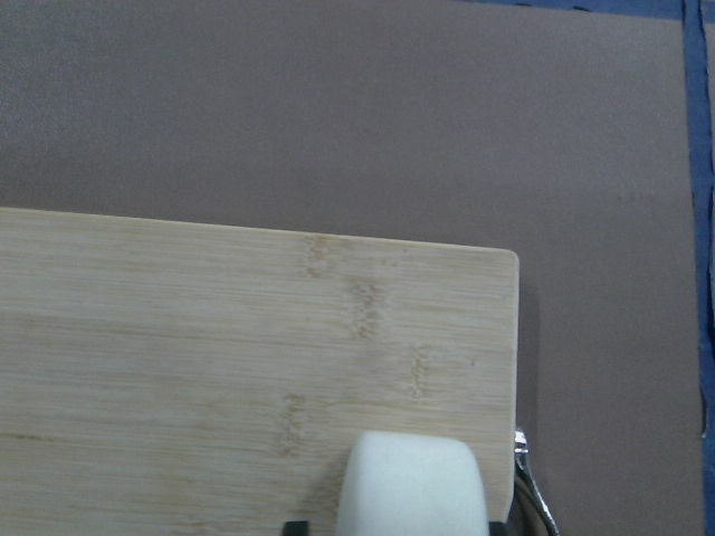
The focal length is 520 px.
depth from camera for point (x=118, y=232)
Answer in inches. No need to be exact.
The camera is 7 inches from point (x=118, y=232).
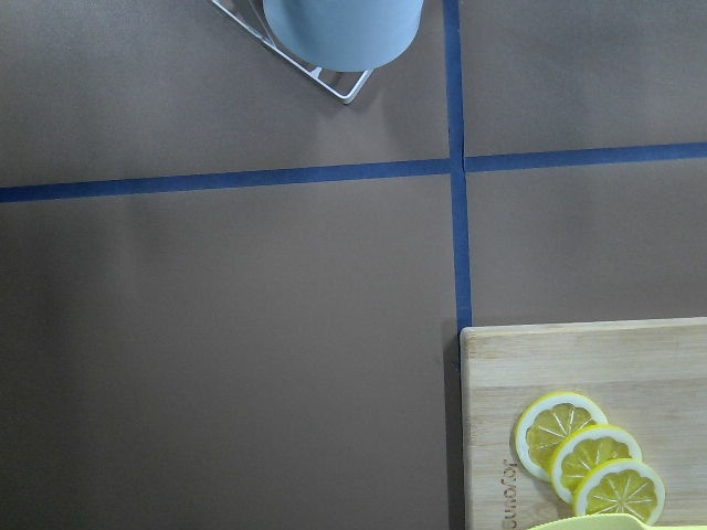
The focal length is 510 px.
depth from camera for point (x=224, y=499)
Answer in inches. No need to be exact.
The camera is 14 inches from point (x=224, y=499).
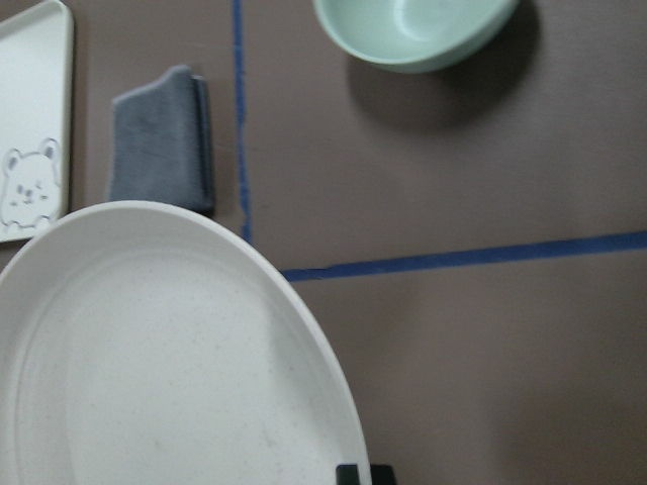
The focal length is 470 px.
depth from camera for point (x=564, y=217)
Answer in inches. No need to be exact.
The camera is 11 inches from point (x=564, y=217).
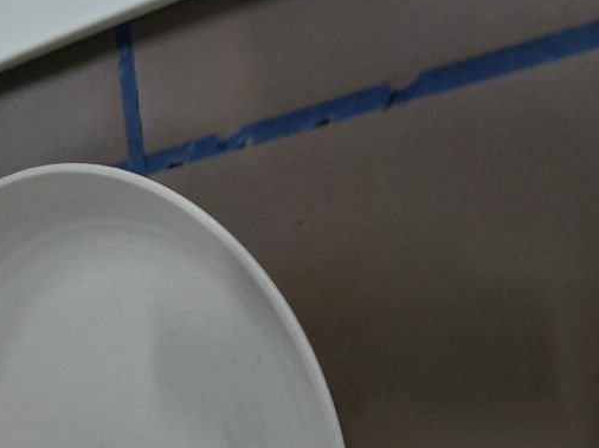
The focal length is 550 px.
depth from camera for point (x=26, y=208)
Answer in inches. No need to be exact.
The camera is 8 inches from point (x=26, y=208).
